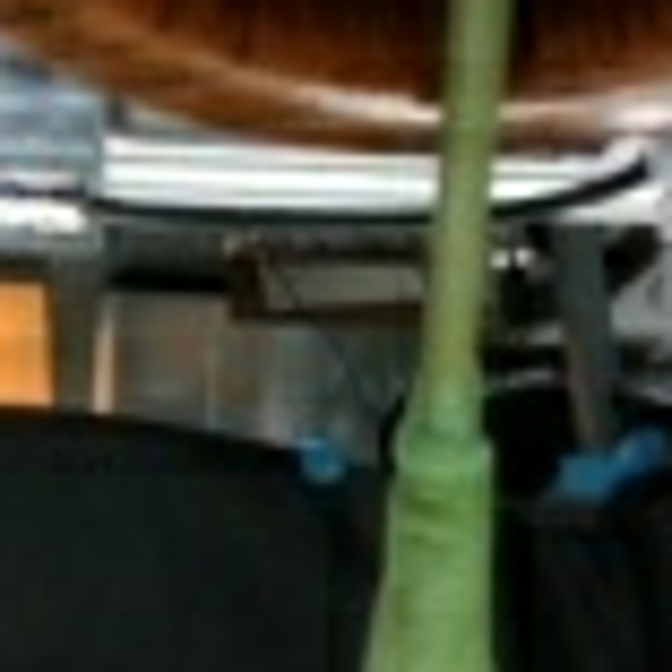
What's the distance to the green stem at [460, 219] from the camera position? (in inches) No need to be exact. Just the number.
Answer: 3
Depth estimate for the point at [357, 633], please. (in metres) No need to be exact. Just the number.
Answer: 1.08
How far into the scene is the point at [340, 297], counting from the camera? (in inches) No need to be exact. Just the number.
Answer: 67
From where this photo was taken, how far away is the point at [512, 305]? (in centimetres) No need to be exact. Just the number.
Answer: 210
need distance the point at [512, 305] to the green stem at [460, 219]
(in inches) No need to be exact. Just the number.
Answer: 80
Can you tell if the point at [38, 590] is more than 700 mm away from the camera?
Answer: Yes
